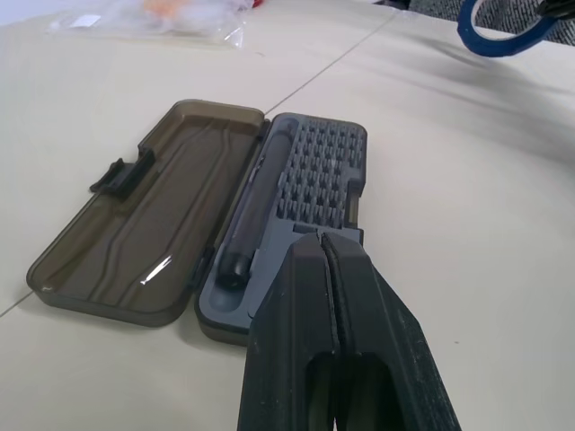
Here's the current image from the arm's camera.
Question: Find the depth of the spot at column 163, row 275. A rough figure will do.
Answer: 19 cm

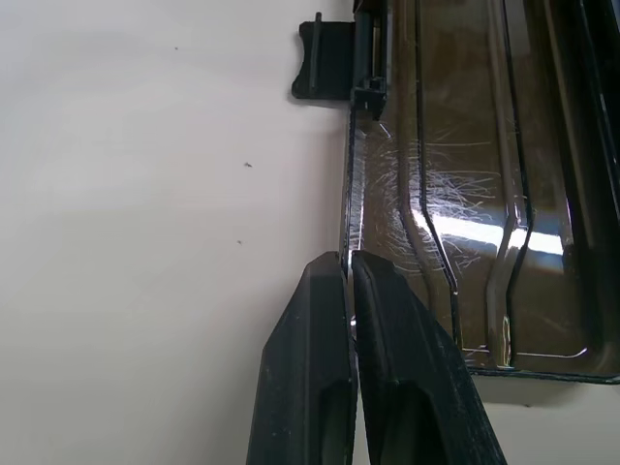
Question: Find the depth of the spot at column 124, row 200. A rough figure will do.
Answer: 11 cm

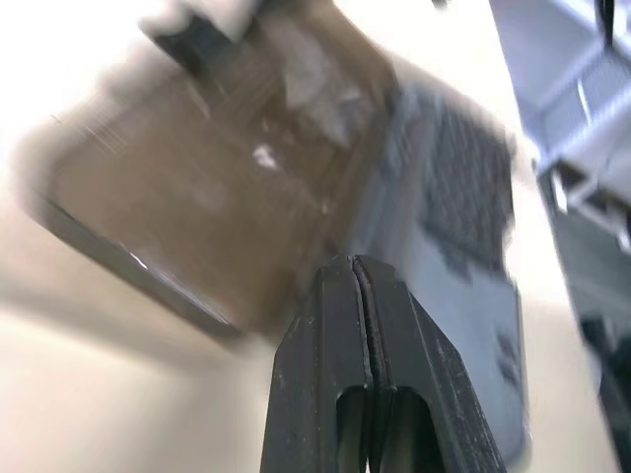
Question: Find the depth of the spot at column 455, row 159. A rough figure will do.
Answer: 20 cm

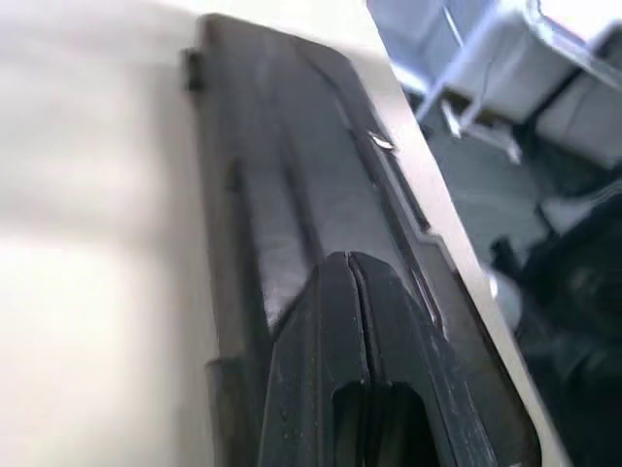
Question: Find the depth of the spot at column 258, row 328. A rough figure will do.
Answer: 9 cm

